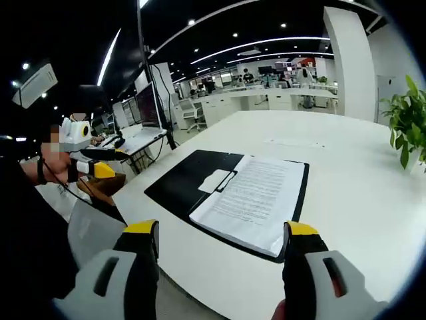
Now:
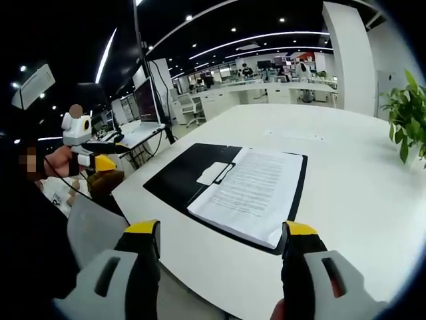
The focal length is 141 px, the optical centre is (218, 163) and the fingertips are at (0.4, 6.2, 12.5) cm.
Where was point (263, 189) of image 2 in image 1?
[266, 197]
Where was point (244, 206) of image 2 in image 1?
[247, 215]
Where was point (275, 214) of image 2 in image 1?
[277, 223]
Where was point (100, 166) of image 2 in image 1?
[100, 173]
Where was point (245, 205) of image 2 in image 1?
[247, 214]
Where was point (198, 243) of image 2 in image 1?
[199, 250]
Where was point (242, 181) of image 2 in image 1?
[244, 190]
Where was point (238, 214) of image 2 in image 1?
[240, 223]
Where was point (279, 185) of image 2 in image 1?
[281, 193]
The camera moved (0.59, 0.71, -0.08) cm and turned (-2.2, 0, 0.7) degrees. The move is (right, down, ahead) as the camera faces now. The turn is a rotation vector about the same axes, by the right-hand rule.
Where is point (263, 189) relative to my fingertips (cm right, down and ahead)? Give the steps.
In image 1: (266, 197)
Lens distortion: small
With the camera's turn undone = (266, 197) rotated by (2.2, 0, -0.7) degrees = (266, 191)
Disparity in x = 266 - 263 = 3 px, too small to triangulate
Depth by eye ≈ 31.7 cm
Right of the camera ≈ 10.8 cm
Down from the camera ≈ 6.1 cm
Offset = (right, down, depth) - fingertips = (10.8, 6.1, 31.7) - (0.4, 6.2, 12.5) = (10.4, -0.1, 19.2) cm
Between the fingers? no
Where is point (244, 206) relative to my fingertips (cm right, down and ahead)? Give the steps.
In image 1: (247, 215)
Lens distortion: small
With the camera's turn undone = (247, 215) rotated by (2.2, 0, -0.7) degrees = (247, 209)
Disparity in x = 247 - 244 = 3 px, too small to triangulate
Depth by eye ≈ 28.9 cm
Right of the camera ≈ 5.6 cm
Down from the camera ≈ 9.3 cm
Offset = (right, down, depth) - fingertips = (5.6, 9.3, 28.9) - (0.4, 6.2, 12.5) = (5.2, 3.1, 16.4) cm
Between the fingers? no
